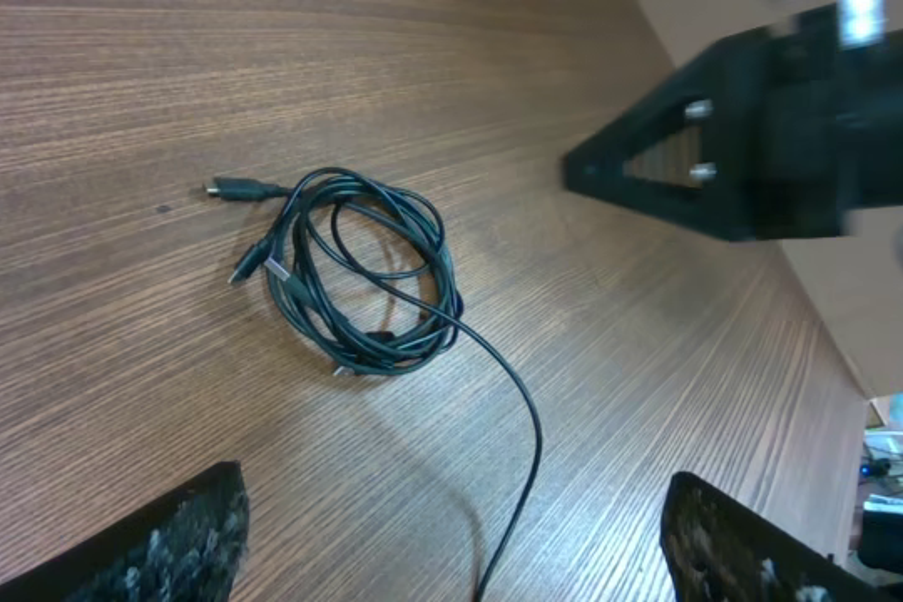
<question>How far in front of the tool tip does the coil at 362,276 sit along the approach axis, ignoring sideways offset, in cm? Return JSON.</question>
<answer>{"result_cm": 22.2}</answer>
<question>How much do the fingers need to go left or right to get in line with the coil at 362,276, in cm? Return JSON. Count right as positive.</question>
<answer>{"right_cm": -5.9}</answer>
